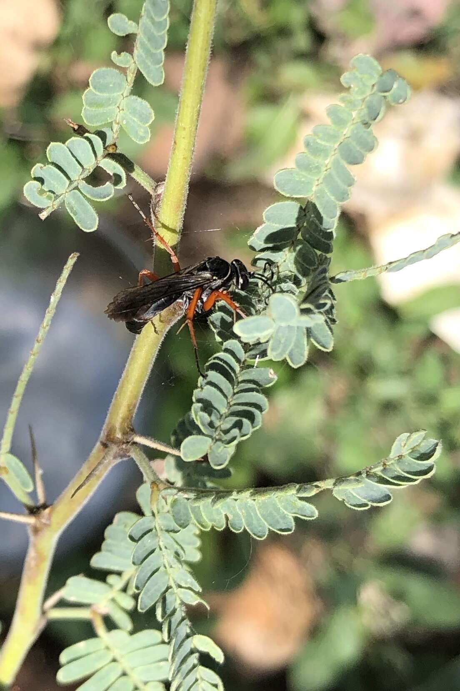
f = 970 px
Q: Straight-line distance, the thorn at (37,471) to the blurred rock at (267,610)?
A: 4.5in
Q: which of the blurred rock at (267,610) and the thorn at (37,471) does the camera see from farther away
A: The blurred rock
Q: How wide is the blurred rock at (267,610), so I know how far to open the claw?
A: 0.9in
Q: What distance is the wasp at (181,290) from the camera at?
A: 3.9in
